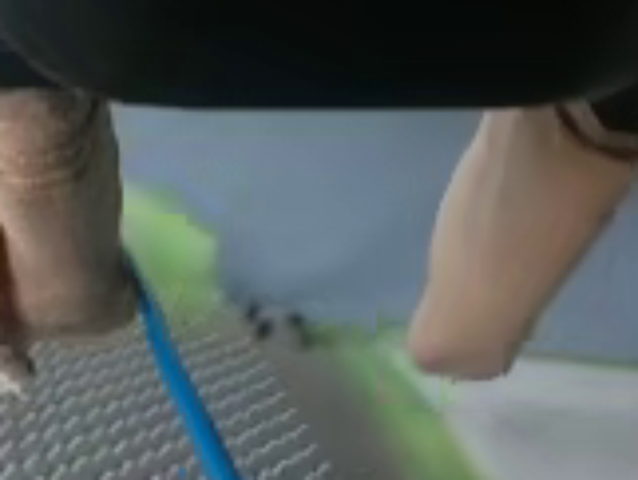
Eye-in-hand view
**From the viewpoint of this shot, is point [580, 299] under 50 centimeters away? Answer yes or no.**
No

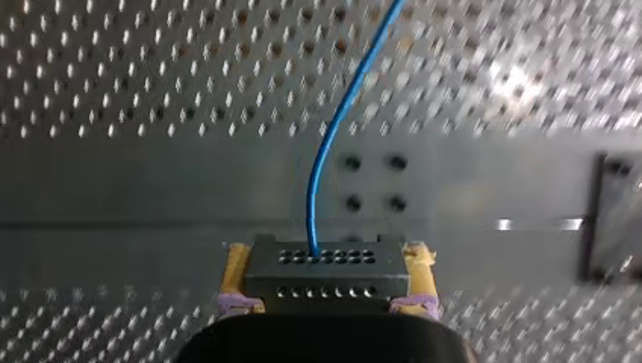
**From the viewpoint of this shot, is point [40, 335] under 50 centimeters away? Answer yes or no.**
Yes

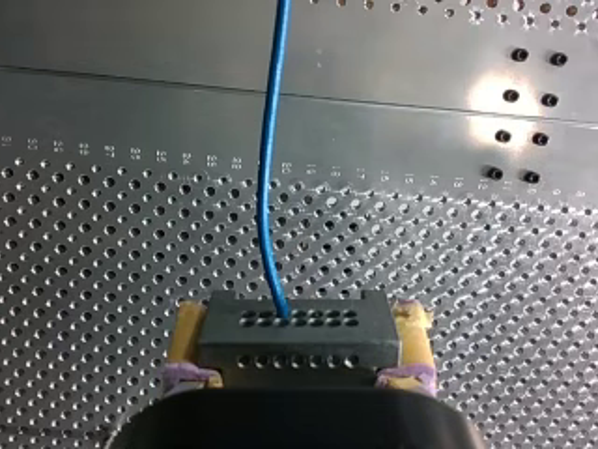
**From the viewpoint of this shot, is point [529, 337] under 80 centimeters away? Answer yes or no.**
Yes

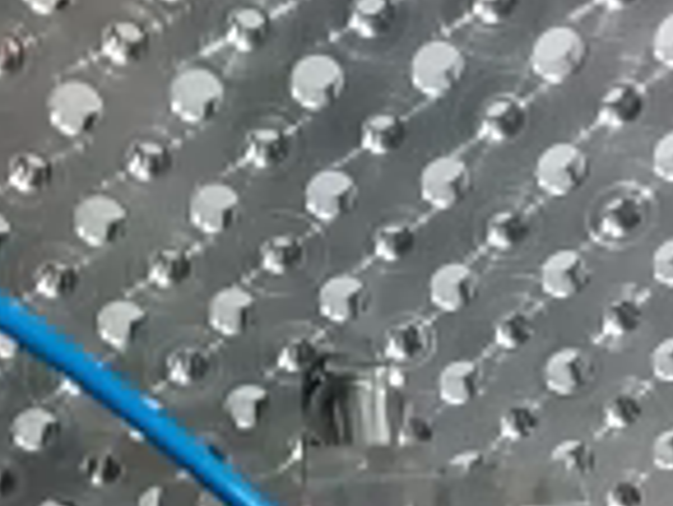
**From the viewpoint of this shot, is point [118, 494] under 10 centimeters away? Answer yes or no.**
No

